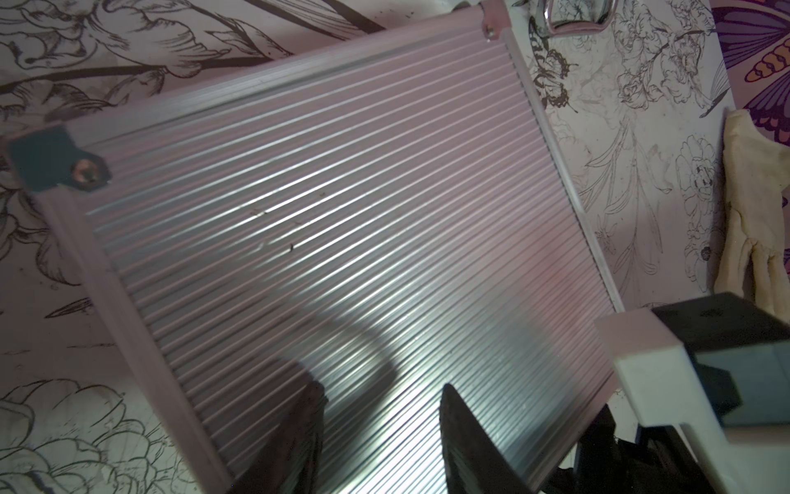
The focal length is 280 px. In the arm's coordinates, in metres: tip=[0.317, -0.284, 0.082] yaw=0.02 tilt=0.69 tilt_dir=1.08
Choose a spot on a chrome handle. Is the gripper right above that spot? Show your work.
Chrome handle: at (569, 28)
Going straight down, the gripper lands at: (375, 391)
Gap right in the image ~ 0.200 m
Gap up in the image ~ 0.242 m
Image right, in the arm's axes = (cos(yaw), sin(yaw)) = (cos(0.02), sin(0.02)) = (1.000, 0.020)
Image up, in the arm's axes = (-sin(yaw), cos(yaw)) = (-0.020, 1.000)
Move = gap right * image right + gap up * image up = 0.200 * (1.000, 0.020) + 0.242 * (-0.020, 1.000) = (0.195, 0.246) m
Target = tip + move = (0.317, -0.284) + (0.195, 0.246) = (0.512, -0.038) m
Distance to move = sqrt(0.195**2 + 0.246**2) = 0.314 m
Lined up (within 0.02 m)? 0.314 >= 0.02, so no
